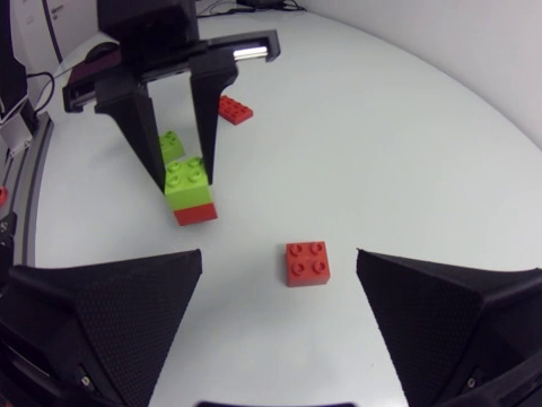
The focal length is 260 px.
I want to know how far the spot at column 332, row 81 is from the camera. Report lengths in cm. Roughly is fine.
40
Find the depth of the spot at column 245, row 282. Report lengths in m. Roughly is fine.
0.20
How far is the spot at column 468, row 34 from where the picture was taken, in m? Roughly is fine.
0.37
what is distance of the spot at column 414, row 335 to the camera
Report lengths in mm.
60
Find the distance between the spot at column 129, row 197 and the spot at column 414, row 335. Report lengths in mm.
283
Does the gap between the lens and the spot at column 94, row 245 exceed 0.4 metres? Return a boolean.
False
